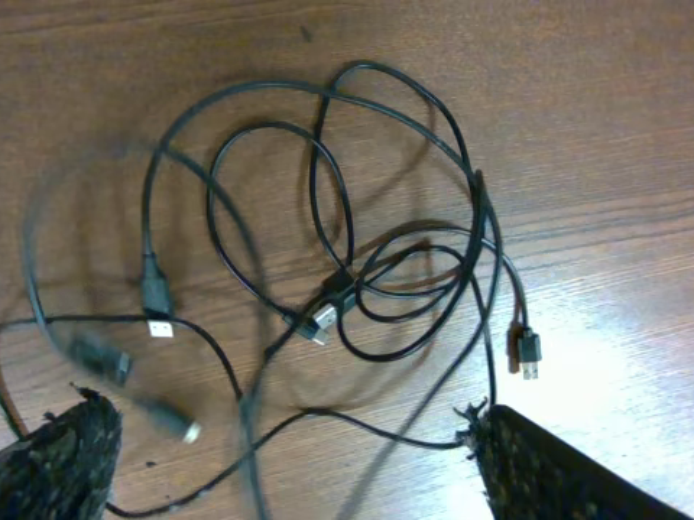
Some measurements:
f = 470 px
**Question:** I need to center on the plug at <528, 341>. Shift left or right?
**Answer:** right

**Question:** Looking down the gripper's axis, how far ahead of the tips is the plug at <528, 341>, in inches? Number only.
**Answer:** 7.1

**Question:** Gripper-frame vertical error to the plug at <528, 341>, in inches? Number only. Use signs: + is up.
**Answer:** -4.3

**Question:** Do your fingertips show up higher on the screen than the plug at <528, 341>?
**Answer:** no

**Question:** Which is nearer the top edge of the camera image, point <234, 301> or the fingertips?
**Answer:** point <234, 301>

